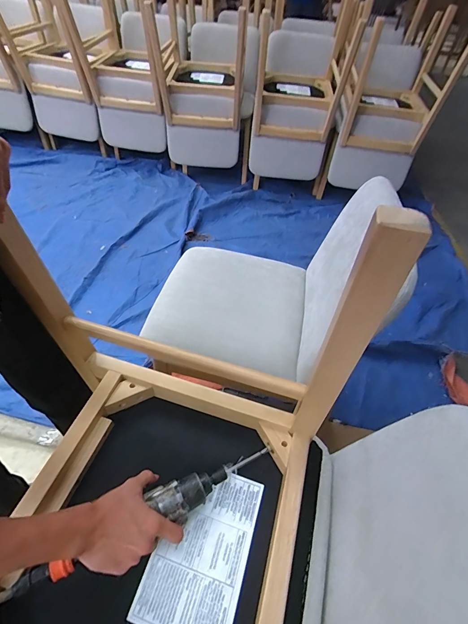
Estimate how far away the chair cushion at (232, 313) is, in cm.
83.1
